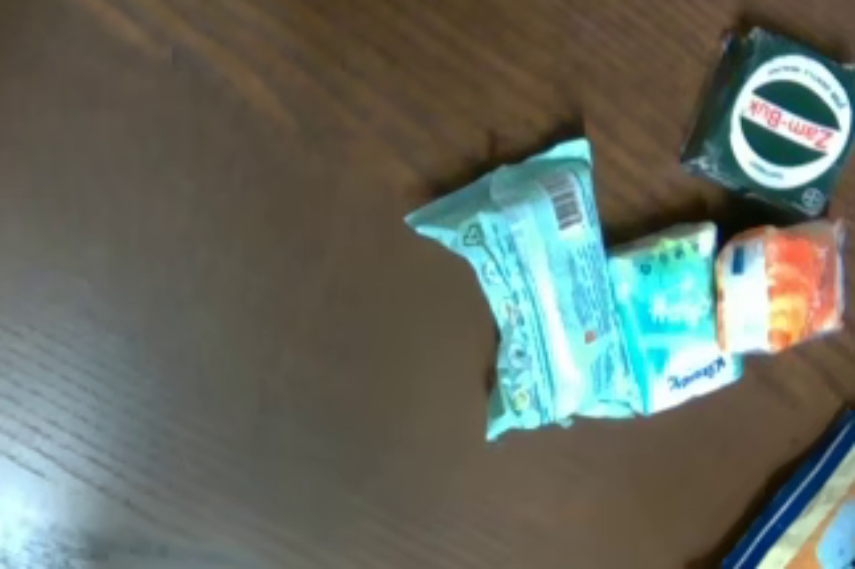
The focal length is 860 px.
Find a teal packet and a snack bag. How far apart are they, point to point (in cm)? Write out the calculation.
Teal packet: pixel (520, 220), depth ≈ 34.8 cm
Snack bag: pixel (779, 263), depth ≈ 35.3 cm
Offset in the image plane ≈ 11.0 cm
Depth offset = 35.3 − 34.8 = 0.5 cm
Distance = √(offset in the image plane² + depth offset²) = √(11.0² + 0.5²) = 11.0 cm
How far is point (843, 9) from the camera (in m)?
0.39
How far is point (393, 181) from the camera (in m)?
0.37
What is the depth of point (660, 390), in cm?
38.0
